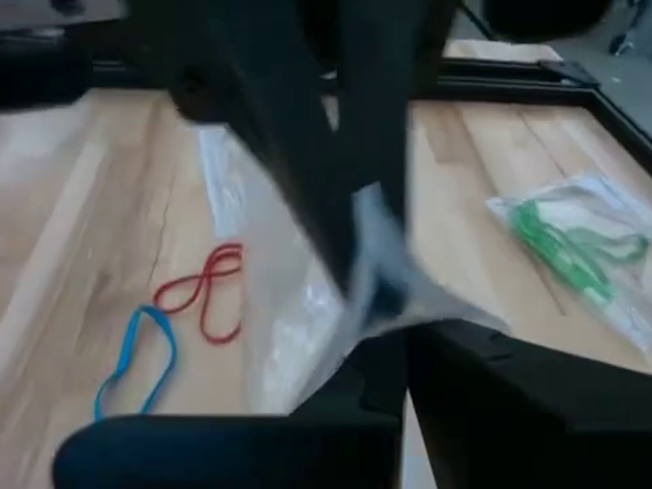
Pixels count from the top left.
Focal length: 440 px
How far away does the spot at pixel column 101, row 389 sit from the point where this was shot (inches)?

About 9 inches

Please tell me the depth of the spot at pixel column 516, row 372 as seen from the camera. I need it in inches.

About 2 inches

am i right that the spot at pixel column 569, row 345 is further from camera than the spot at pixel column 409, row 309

Yes

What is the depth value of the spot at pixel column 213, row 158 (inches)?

About 15 inches

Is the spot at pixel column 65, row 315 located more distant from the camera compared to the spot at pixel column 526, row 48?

No

